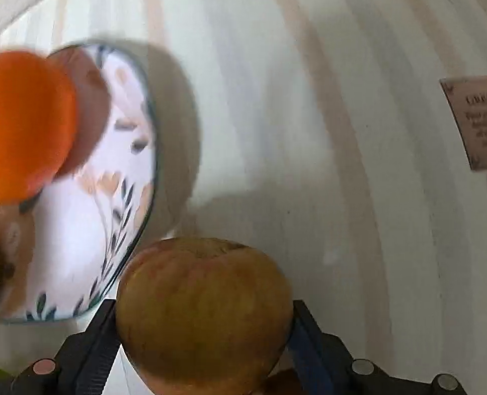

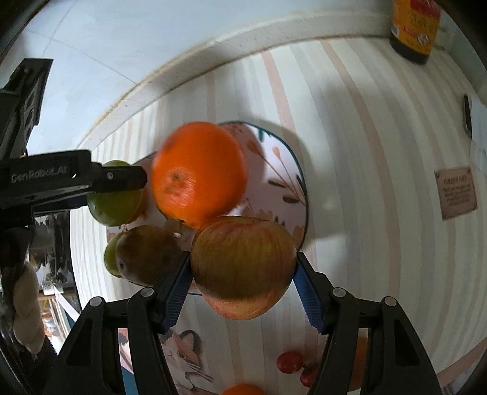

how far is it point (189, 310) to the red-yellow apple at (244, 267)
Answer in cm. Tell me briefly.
The distance is about 16.0 cm.

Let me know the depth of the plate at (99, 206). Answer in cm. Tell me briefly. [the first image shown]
Estimated at 14.7 cm.

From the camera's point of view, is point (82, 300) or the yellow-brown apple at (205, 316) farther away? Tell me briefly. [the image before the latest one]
I think point (82, 300).

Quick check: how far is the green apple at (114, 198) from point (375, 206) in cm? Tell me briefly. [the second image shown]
Somewhere around 21.6 cm.

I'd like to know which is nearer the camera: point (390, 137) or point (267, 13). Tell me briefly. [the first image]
Should be point (390, 137).

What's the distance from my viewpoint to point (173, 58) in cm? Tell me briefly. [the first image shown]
Depth: 16.1 cm.

